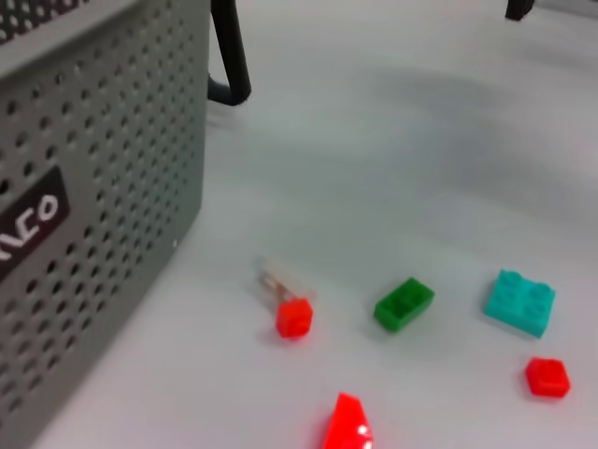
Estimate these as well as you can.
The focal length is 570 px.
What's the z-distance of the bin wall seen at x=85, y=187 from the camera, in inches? About 8.0 inches from the camera.
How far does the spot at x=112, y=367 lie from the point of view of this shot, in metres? Estimated at 0.265 metres.
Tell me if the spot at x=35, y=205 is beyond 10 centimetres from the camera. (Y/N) Y
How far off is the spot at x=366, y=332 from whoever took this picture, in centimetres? Maybe 29.5 centimetres.
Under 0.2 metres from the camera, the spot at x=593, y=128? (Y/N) N
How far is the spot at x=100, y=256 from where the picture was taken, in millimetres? It's 226 millimetres away.
